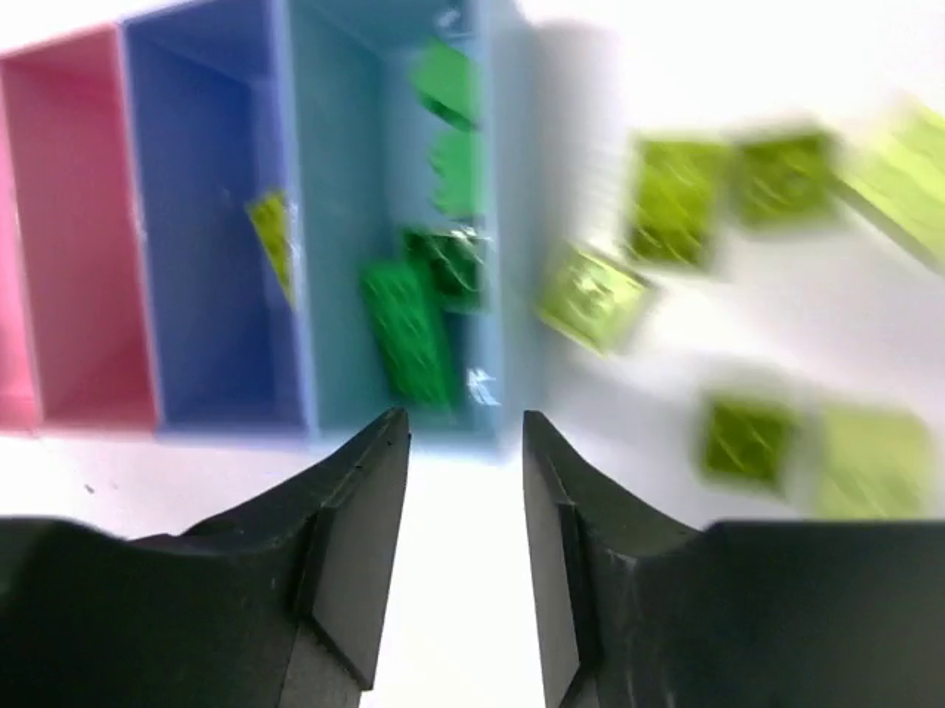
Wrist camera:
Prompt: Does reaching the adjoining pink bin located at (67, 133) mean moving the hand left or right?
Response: left

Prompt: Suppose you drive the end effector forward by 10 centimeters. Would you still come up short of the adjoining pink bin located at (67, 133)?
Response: Yes

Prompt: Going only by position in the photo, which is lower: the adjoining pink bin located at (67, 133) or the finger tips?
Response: The finger tips

